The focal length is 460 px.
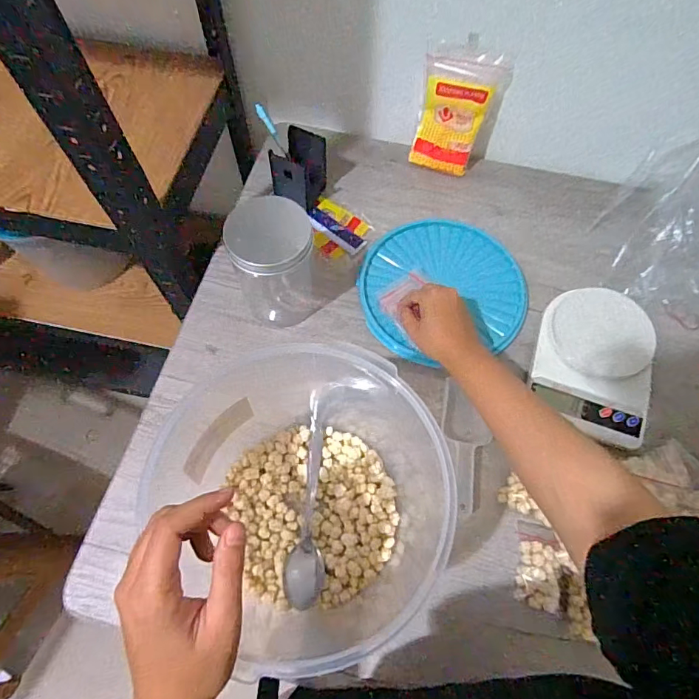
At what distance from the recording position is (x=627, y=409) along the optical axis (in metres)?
0.508

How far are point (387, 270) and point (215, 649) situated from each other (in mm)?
459

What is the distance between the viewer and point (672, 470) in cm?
47.2

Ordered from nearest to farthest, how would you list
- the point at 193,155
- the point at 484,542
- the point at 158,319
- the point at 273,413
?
the point at 484,542 → the point at 273,413 → the point at 193,155 → the point at 158,319

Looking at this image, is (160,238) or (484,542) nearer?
(484,542)

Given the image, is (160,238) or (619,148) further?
(619,148)

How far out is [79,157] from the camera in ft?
1.354

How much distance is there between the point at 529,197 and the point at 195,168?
460 millimetres

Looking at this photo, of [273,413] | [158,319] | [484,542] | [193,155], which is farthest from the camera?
[158,319]

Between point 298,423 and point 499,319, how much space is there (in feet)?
0.911

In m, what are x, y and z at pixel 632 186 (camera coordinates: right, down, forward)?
(0.388, -0.224, 0.630)

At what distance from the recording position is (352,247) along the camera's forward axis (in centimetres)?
61.6

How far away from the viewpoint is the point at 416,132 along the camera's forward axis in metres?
0.662

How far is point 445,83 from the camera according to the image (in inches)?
23.45

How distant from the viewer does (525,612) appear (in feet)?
1.412

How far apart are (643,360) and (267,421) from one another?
43.0cm

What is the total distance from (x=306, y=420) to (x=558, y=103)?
1.821ft

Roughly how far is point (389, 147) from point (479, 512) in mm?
534

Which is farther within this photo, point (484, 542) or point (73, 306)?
point (73, 306)

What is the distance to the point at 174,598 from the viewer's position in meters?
0.237

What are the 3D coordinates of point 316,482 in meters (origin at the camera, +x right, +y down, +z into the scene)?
(-0.034, 0.137, 0.475)

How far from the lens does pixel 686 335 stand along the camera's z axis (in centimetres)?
57.3

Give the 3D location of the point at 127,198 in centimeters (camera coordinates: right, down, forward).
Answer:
(-22.3, -15.2, 46.0)
